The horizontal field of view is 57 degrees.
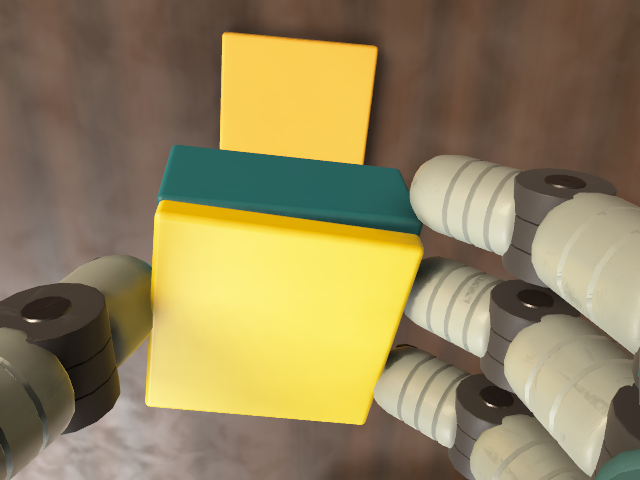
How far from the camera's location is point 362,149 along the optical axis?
362 mm

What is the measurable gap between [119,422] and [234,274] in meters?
0.327

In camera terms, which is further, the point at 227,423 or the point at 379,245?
the point at 227,423

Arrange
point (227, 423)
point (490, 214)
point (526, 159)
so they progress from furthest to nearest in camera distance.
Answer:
point (227, 423) > point (526, 159) > point (490, 214)

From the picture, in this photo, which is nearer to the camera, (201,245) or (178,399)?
(201,245)

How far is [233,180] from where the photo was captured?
19.2cm

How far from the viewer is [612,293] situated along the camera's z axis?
124 mm

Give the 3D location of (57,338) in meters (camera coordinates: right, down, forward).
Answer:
(-0.067, 0.025, 0.148)

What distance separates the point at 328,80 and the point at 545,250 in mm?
227

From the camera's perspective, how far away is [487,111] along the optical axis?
364 millimetres

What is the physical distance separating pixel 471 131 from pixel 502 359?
0.226 m

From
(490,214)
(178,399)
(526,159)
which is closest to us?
(490,214)

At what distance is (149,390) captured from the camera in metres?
0.205

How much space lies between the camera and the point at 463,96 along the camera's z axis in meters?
0.360

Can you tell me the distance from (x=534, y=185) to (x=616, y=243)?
0.032 metres

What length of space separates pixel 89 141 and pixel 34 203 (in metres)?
0.058

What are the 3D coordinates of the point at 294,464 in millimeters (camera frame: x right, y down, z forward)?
(-21, 184, 478)

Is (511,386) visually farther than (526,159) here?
No

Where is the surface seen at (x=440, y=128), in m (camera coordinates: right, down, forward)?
(0.076, -0.070, 0.367)

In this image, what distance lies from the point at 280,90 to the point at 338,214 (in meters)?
0.181

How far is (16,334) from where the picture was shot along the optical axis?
14.7 centimetres

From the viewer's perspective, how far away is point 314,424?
0.461 meters

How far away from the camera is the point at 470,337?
0.179m
